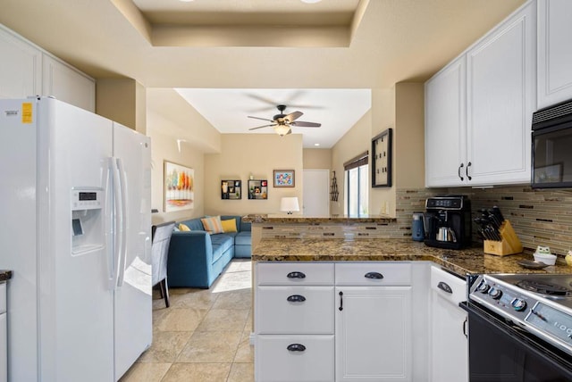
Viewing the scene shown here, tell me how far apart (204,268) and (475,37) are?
354 centimetres

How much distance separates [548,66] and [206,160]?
5.98 metres

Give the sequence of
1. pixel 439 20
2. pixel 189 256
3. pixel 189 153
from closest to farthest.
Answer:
pixel 439 20 < pixel 189 256 < pixel 189 153

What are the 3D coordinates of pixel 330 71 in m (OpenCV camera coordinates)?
(0.35, -0.94, 2.20)

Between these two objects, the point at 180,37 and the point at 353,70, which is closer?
the point at 180,37

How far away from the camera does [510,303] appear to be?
107 centimetres

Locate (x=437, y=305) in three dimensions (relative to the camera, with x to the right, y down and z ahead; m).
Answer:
(0.89, 0.67, 1.64)

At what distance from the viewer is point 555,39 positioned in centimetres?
121

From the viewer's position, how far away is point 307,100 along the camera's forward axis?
403 cm

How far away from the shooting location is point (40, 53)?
183cm

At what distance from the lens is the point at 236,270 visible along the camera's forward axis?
461 cm

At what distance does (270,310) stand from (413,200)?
58.6 inches

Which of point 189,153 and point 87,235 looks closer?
point 87,235

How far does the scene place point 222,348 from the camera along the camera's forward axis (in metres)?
2.32

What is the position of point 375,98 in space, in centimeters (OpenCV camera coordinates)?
(92, -95, 286)

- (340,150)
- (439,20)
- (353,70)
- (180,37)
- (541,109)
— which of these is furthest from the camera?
(340,150)

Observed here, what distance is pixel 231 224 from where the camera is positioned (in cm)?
588

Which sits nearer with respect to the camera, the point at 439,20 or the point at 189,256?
the point at 439,20

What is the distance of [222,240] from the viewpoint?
4.71 metres

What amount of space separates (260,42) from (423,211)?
1825mm

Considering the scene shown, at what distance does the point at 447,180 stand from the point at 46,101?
96.2 inches

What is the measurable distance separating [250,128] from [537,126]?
173 inches

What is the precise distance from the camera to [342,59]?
2.00 meters
